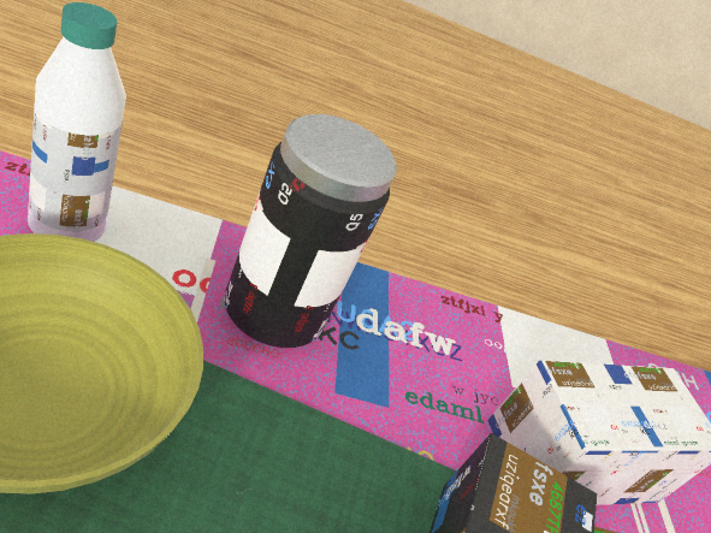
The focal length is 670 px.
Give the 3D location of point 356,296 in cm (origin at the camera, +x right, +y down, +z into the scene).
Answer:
(0.1, 2.4, 53.9)

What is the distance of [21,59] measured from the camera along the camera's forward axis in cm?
164.8

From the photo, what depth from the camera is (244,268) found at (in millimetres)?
438

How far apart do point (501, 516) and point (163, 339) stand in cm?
22.0

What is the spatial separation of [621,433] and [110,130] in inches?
14.73

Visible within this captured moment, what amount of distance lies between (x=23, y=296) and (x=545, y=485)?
1.077ft

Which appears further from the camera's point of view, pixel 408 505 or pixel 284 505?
pixel 408 505

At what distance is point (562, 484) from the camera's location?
15.13 inches

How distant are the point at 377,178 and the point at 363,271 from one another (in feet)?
0.61

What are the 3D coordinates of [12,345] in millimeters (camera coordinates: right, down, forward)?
(-202, 47, 387)

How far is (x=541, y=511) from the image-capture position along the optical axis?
365 millimetres

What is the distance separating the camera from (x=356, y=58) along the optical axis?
2.39m

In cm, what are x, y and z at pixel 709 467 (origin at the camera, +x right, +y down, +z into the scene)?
(28.5, 16.2, 54.6)

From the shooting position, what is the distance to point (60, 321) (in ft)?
1.34

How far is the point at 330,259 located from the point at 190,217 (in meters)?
0.17

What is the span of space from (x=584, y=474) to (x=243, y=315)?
244mm

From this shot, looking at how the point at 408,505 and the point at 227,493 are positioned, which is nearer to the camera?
the point at 227,493

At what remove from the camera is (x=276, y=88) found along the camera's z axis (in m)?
2.02

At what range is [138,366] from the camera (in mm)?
402

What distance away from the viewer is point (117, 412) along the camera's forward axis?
14.99 inches
